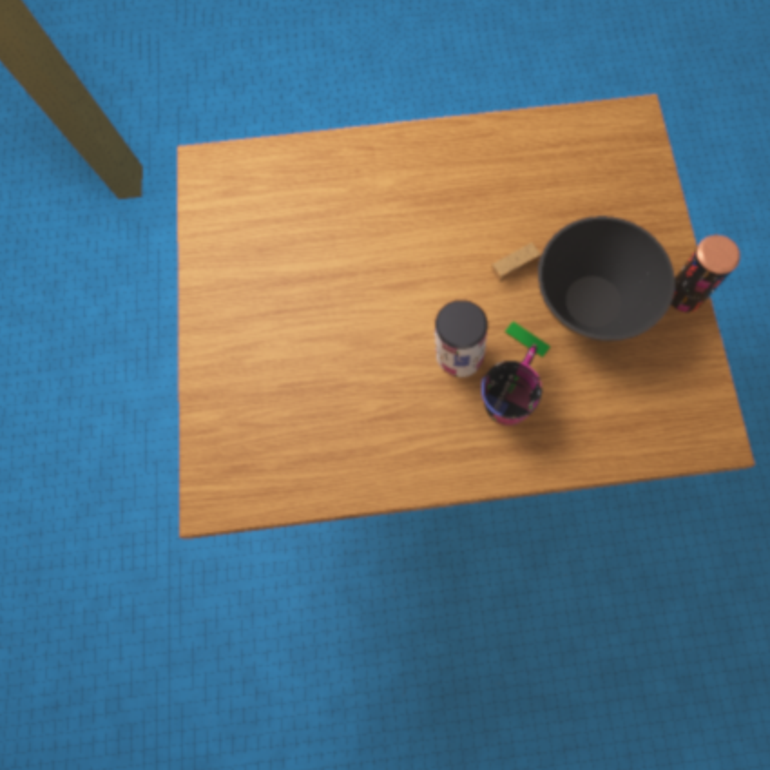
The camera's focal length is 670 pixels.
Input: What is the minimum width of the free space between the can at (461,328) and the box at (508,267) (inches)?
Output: 3.7
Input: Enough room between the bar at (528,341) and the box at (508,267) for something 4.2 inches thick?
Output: no
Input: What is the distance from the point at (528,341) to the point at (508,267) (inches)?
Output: 4.4
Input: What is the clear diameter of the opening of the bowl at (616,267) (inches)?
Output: 6.7
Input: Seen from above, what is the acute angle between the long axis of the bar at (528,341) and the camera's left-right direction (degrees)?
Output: 38
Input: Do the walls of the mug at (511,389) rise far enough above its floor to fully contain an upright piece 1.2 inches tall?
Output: yes
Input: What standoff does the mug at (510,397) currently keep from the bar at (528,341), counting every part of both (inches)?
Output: 0.8
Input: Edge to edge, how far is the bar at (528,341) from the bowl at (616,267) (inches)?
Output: 1.5
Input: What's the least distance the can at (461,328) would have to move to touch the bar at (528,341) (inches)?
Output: 1.5
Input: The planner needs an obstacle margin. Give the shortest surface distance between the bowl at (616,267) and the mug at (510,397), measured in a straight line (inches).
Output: 1.6
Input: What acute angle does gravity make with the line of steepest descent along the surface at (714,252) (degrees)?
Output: 89
